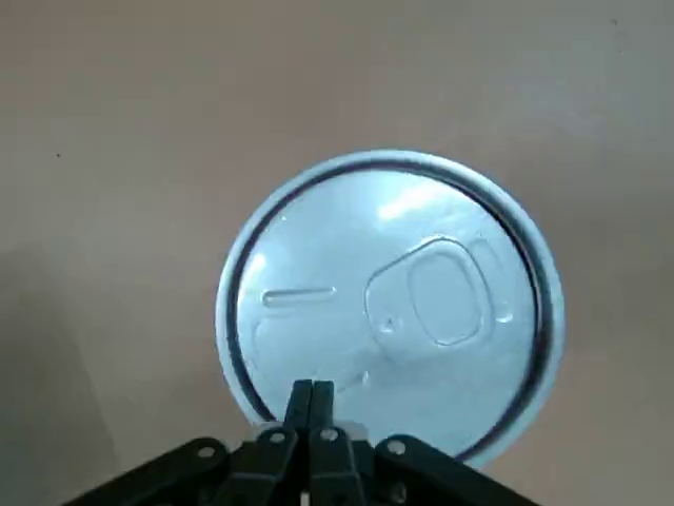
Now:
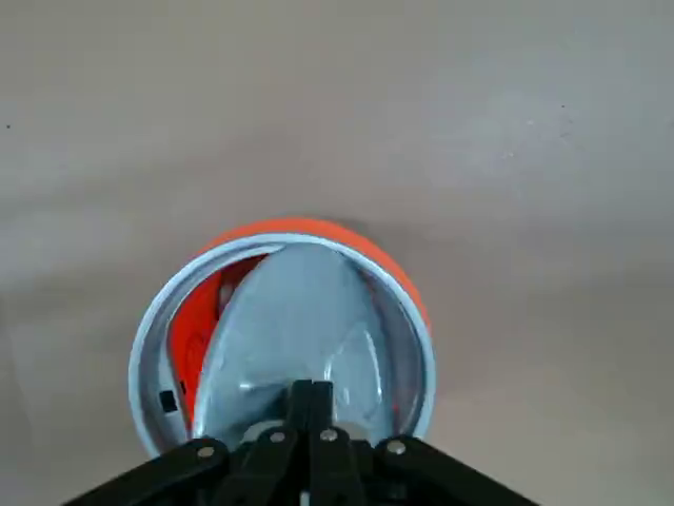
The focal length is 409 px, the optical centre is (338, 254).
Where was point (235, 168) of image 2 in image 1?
[277, 154]
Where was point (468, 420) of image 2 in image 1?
[573, 384]
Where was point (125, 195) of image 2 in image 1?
[173, 201]
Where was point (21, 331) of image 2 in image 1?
[90, 355]
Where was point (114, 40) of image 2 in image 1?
[143, 53]
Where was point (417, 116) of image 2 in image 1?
[457, 66]
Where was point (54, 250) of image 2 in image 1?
[111, 268]
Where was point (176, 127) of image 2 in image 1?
[213, 124]
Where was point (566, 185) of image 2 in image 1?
[635, 107]
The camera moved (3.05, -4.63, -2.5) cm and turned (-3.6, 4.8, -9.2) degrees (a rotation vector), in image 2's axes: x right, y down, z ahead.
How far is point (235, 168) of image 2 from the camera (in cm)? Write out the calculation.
Match in image 1: (277, 154)
Lens distortion: small
With the camera's turn undone = (277, 154) rotated by (3.6, -4.8, 9.2) degrees = (260, 113)
Shift in y = 113 - 168 = -55 px
Pixels from centre = 113 - 254 = -141 px
Depth = (focal length * move down - pixels from centre * move ahead) / shift = (409 * (-4.63) - (-141) * (-2.5)) / (-55) = (-1893.67 - 352.5) / (-55) = -2246.17 / (-55) = 40.8 cm
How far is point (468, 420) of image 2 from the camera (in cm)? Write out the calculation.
Match in image 1: (573, 384)
Lens distortion: small
With the camera's turn undone = (573, 384) rotated by (3.6, -4.8, 9.2) degrees = (506, 383)
Shift in x = 506 - 468 = 38 px
Pixels from centre = 506 - 338 = 168 px
Depth = (focal length * move right - pixels from centre * move ahead) / shift = (409 * 3.05 - 168 * (-2.5)) / 38 = (1247.45 - (-420)) / 38 = 1667.45 / 38 = 43.9 cm
